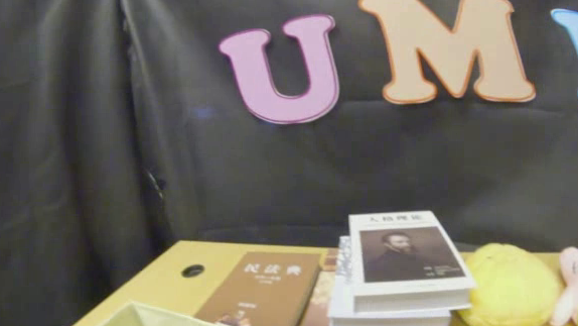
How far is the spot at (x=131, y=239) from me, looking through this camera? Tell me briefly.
0.886m, roughly.

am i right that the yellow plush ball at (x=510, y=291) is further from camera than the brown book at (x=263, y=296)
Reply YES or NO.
NO.

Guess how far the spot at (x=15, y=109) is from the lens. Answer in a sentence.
It's 0.645m away.

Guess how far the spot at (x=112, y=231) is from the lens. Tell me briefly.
Estimated at 0.857m.

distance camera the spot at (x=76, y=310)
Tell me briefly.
Maybe 0.701m.

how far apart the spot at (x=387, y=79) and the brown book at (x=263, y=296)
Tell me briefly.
Around 0.605m, point to point.

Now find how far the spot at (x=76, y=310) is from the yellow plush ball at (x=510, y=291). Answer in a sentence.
It comes to 1.020m.

